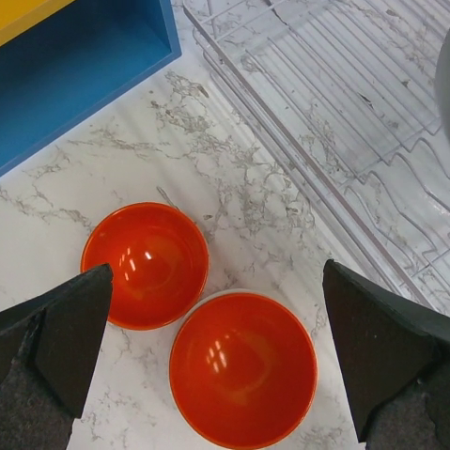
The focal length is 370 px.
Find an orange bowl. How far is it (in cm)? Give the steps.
Position in the image: (153, 247)
Edges: (118, 210), (177, 317)
Apparent span = sqrt((177 - 118)^2 + (317 - 210)^2) = 122 px
Real span ≈ 10.8 cm
Depth = focal length * real span / apparent span = 370 * 10.8 / 122 = 32.8 cm
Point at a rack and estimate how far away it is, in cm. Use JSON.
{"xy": [329, 79], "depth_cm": 42.3}
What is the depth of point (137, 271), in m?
0.350
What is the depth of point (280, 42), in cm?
44.1
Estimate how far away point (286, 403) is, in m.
0.278
